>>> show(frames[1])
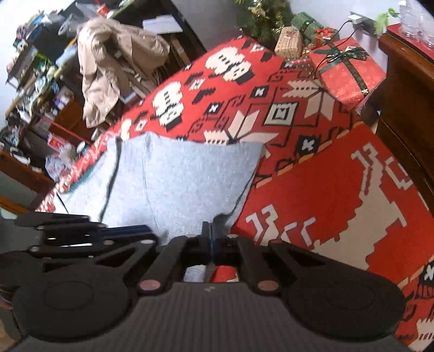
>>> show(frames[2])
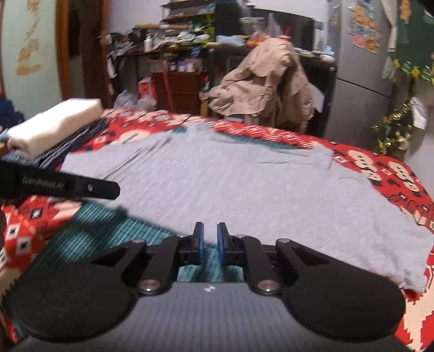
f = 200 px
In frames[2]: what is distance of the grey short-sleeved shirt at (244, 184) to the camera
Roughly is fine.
0.25 m
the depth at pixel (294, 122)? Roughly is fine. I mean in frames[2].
1.09 m
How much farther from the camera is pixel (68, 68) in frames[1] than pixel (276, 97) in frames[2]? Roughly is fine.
0.16 m
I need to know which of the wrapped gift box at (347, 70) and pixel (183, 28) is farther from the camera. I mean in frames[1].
pixel (183, 28)
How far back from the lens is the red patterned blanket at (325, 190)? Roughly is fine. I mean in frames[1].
0.15 m
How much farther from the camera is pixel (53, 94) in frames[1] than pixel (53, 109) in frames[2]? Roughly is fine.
0.93 m
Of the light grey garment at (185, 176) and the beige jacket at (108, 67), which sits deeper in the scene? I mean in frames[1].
the beige jacket
